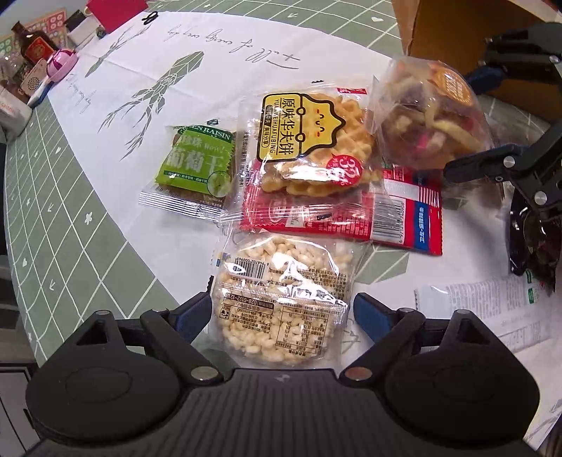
### How far back from the waffle pack seen at (313, 141) is pixel (158, 216) along the optical axis?
0.051 m

### Find the red spicy-strip pack and give the pixel.
(351, 214)

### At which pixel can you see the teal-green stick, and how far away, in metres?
not in this picture

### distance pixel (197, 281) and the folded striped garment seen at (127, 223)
not in the image

### Find a green raisin pack. Give the pixel, then the depth in metres.
(197, 165), 0.171 m

### Of pixel (169, 257) and pixel (342, 229), which is a longer way from the camera?
pixel (169, 257)

### Point to a white pack.
(492, 309)

